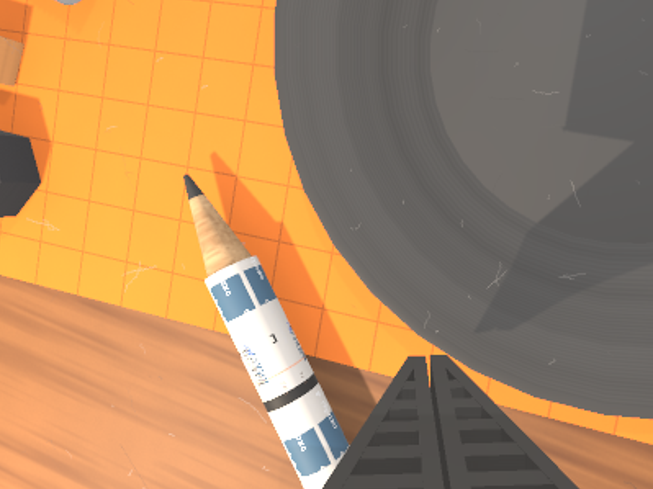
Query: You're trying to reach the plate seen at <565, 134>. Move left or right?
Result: right
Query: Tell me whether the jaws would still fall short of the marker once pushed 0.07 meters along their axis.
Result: no
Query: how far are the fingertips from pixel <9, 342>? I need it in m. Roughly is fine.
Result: 0.18 meters
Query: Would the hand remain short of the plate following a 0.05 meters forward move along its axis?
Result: no
